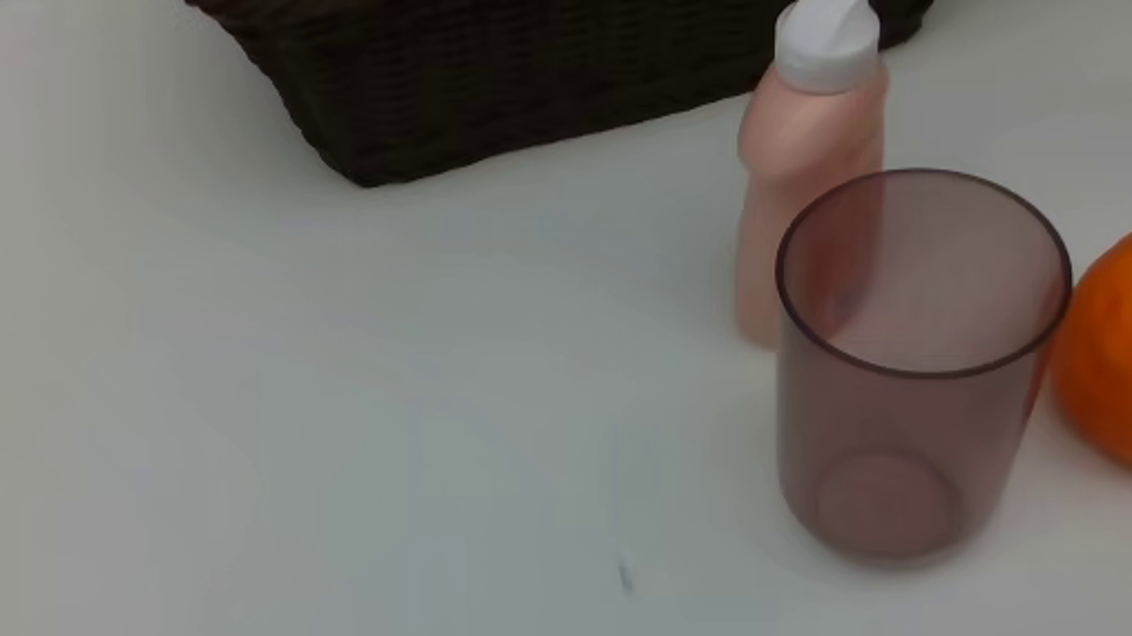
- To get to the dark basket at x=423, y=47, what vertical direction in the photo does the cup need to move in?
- up
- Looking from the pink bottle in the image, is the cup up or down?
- down
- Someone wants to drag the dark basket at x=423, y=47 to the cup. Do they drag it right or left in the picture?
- right
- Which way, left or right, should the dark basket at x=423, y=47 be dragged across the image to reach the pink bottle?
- right
